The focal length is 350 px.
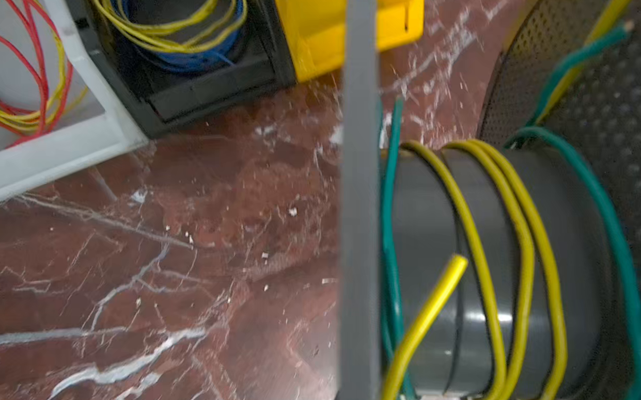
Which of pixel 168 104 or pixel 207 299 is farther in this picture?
pixel 207 299

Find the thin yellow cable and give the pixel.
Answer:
(473, 246)

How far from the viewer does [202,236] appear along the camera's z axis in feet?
1.004

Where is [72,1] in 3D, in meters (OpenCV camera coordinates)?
(-0.150, -0.114, 0.240)

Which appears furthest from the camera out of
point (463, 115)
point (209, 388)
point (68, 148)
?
point (463, 115)

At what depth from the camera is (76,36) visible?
0.239 metres

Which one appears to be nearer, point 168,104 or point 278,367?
point 168,104

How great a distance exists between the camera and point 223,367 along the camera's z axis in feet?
0.967

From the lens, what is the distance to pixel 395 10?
29.0 centimetres

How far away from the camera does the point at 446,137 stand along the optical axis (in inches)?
12.82

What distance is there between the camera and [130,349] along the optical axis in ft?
0.964

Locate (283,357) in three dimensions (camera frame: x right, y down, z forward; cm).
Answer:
(-3.0, 12.5, 29.7)

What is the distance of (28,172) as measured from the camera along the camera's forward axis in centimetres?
27.0

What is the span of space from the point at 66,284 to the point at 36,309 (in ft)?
0.086

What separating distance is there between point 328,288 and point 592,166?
0.241 metres

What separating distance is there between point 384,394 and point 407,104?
291mm

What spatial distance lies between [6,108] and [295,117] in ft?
0.707

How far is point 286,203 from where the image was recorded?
312mm

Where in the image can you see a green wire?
(624,246)
